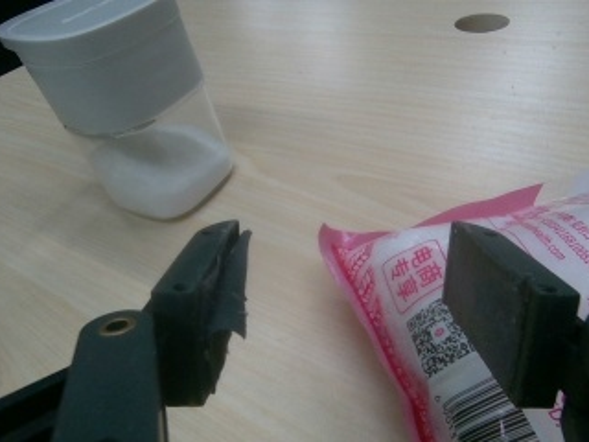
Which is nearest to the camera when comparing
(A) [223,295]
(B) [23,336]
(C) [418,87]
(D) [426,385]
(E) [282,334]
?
(A) [223,295]

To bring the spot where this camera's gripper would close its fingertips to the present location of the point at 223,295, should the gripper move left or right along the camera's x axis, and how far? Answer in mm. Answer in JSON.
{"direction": "left", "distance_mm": 26}

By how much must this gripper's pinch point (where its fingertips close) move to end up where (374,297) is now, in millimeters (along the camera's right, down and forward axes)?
(19, 23, 40)

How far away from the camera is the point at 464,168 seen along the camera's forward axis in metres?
0.241

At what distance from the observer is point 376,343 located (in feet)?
0.477

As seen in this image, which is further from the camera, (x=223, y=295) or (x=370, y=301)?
(x=370, y=301)

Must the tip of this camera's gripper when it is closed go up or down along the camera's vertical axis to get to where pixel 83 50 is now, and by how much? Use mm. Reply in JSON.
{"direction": "up", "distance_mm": 85}

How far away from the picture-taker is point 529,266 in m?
0.074

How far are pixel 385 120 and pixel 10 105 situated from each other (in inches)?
16.69

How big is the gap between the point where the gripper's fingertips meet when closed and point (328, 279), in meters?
0.093

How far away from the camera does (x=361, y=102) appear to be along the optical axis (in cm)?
31.8

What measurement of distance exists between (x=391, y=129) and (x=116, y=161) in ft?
0.595

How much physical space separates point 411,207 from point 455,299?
13.8 cm

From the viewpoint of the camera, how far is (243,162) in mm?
289

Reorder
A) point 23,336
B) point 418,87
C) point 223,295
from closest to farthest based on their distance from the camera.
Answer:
1. point 223,295
2. point 23,336
3. point 418,87

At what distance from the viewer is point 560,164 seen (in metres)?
0.226

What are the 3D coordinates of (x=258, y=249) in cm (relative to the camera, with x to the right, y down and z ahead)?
(-2.0, 1.6, 22.6)

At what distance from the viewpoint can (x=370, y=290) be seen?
155mm

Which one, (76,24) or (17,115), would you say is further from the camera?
(17,115)

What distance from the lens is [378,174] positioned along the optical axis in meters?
0.253

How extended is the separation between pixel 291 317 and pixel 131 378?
0.140 metres

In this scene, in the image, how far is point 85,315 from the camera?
0.217 meters

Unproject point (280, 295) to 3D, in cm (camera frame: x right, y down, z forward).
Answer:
(-0.7, 3.7, 20.0)

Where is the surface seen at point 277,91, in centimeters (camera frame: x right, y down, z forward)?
(-1.5, -11.6, 35.9)

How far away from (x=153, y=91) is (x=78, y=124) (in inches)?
1.82

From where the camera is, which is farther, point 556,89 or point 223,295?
point 556,89

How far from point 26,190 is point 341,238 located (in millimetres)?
271
